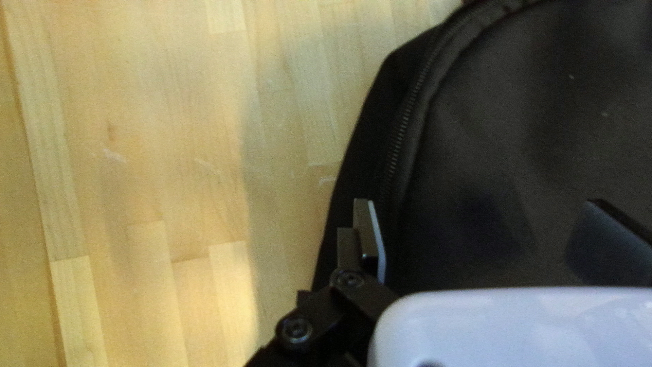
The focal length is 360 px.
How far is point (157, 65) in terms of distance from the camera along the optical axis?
0.909 feet

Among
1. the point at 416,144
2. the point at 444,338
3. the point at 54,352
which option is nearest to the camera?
the point at 444,338

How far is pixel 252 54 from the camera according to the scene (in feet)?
0.93

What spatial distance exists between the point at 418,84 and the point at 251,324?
21.1 centimetres

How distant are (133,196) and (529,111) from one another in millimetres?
277

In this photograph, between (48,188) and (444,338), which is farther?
(48,188)

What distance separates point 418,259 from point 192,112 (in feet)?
0.67

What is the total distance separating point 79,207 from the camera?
0.884ft

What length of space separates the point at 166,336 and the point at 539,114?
0.972 ft

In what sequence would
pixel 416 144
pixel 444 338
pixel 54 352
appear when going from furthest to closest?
pixel 54 352, pixel 416 144, pixel 444 338

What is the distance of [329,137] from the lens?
285 mm

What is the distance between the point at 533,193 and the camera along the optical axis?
7.78 inches

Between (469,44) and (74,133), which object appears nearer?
(469,44)

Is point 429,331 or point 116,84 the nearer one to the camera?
point 429,331

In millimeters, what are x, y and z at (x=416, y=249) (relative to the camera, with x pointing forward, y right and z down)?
(195, 51, 32)

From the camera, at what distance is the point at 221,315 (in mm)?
274

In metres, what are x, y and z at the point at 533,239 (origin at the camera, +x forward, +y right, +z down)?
(0.197, 0.117, 0.026)

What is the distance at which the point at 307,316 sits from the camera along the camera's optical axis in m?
0.10

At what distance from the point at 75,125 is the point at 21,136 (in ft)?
0.13

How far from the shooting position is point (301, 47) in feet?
0.94

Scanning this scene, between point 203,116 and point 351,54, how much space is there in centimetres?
13.0

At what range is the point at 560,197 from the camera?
0.20 m

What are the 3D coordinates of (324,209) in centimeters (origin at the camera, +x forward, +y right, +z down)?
(28.3, 0.1, 1.4)
